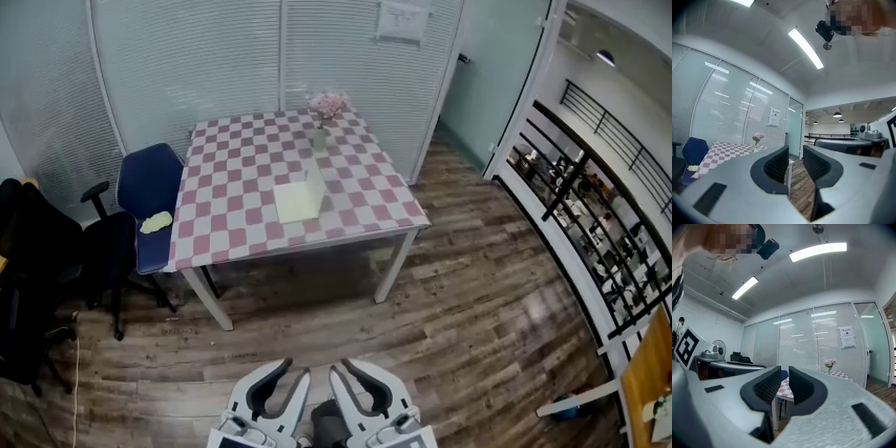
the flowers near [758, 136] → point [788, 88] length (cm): 191
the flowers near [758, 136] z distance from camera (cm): 94
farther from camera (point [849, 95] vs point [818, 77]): point [818, 77]
